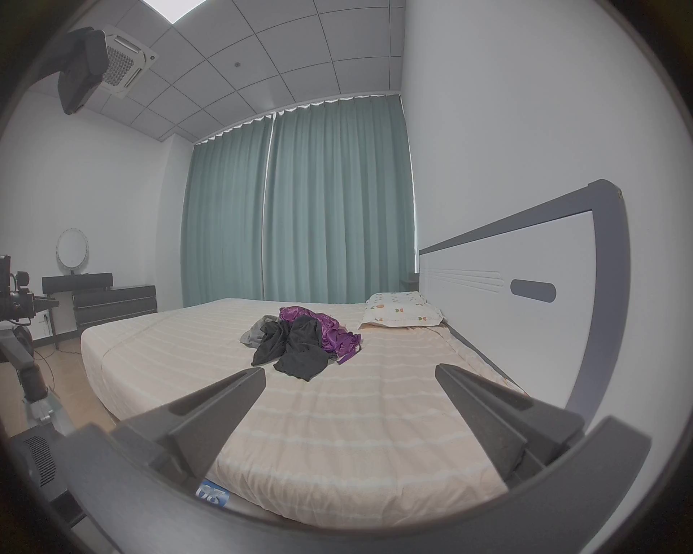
what depth is the surface at (x=467, y=315) at
[metres]

From the viewpoint of this photo, the surface at (x=467, y=315) is 0.65 m away.

What distance separates the surface at (x=509, y=321) from the camera? [metres]

The depth of the surface at (x=509, y=321) is 0.39 m.

Straight-line distance, the surface at (x=467, y=315) to the surface at (x=305, y=138)? [metres]

The surface at (x=305, y=138) lies at a distance from the surface at (x=467, y=315) of about 2.43 m.

How far into the scene is the surface at (x=277, y=254), counting from the camera? [metres]

From the viewpoint of this photo, the surface at (x=277, y=254) is 2.04 m away.

What distance separates the surface at (x=317, y=271) from the camera? [metres]

The camera's distance to the surface at (x=317, y=271) comes out to 1.98 m.

How far away does the surface at (x=402, y=174) sit from the point where this was shot? [metres]

Looking through the camera, the surface at (x=402, y=174) is about 1.78 m away.

Quick check: how far is the surface at (x=509, y=321) from the surface at (x=277, y=254)? [metres]

A string stretched from the surface at (x=509, y=321) to the surface at (x=277, y=254) would measure 2.08 m.

How far back from the lens is the surface at (x=305, y=138)? [metres]

The distance from the camera to the surface at (x=305, y=138) is 1.92 m.

